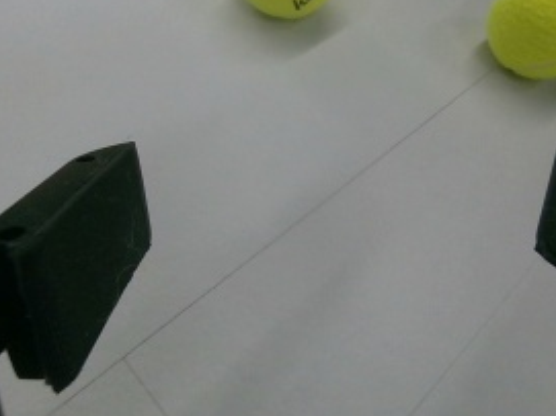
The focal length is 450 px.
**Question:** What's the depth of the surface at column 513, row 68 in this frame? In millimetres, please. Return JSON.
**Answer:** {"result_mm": 259}

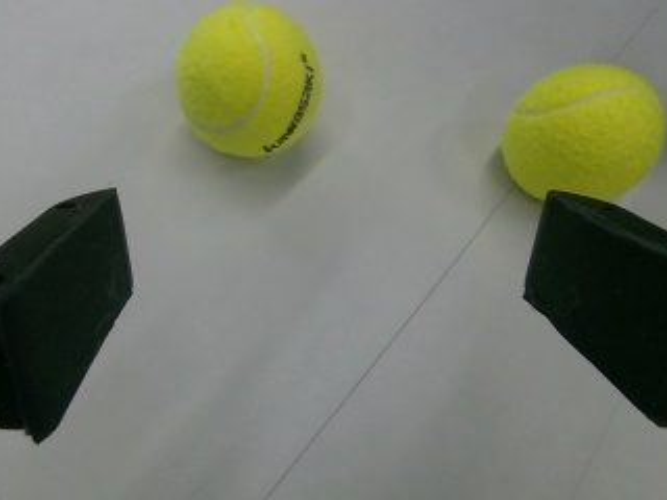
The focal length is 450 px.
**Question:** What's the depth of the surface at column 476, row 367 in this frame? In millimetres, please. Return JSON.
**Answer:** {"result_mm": 202}

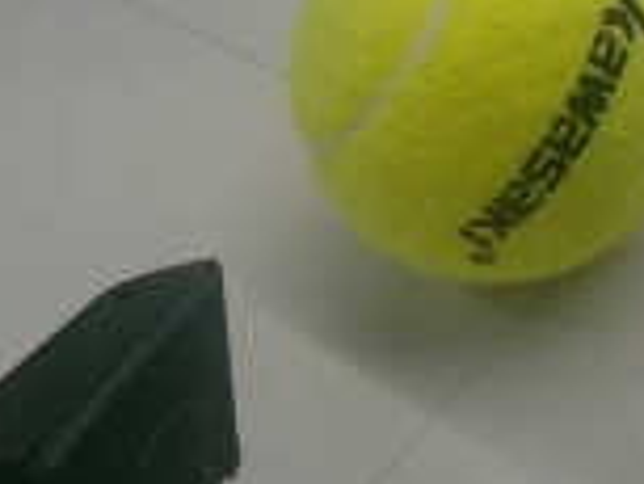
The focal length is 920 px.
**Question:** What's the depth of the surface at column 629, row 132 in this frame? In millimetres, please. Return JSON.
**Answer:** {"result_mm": 126}

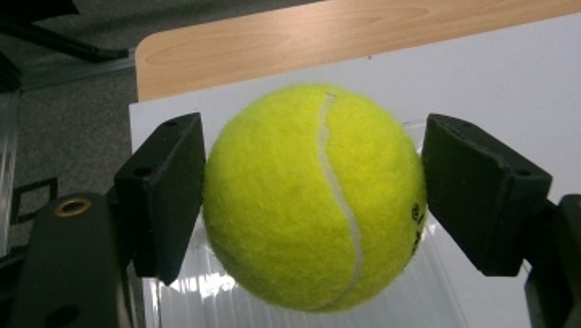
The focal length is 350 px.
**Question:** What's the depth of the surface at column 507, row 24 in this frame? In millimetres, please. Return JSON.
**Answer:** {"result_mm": 346}

